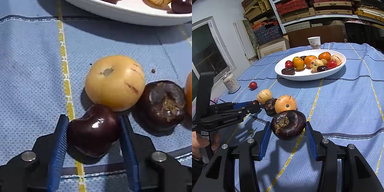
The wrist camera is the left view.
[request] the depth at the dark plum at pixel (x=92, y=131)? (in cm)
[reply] ~10.6 cm.
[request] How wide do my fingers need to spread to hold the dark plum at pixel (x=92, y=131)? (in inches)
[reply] ~1.1 in.
